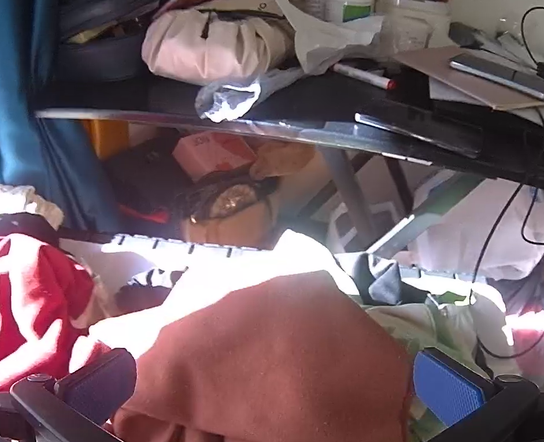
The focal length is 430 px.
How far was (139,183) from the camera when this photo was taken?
2.808 ft

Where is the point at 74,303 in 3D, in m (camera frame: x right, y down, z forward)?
(-0.236, 0.096, 0.471)

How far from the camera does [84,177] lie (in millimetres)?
720

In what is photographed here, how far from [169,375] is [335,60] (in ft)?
1.688

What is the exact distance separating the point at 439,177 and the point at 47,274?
0.864 meters

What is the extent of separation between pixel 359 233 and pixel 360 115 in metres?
0.237

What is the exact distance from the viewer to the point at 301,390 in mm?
294

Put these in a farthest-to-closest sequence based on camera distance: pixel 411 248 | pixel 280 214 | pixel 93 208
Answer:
pixel 280 214, pixel 411 248, pixel 93 208

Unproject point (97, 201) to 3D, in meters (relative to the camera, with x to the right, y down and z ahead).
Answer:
(-0.319, -0.039, 0.751)

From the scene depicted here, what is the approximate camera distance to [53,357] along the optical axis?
1.277 ft

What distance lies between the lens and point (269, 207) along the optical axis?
0.981m

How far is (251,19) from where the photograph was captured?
0.553 metres

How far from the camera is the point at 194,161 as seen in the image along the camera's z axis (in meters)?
0.910

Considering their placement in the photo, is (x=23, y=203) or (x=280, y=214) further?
(x=280, y=214)

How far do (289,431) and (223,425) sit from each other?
0.058 metres

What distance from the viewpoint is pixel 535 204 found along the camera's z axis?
823mm

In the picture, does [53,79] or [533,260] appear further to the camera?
[533,260]

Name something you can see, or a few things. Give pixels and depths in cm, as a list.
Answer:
- dark red garment [2,303]: 40.5 cm
- cluttered black desk [470,135]: 48.9 cm
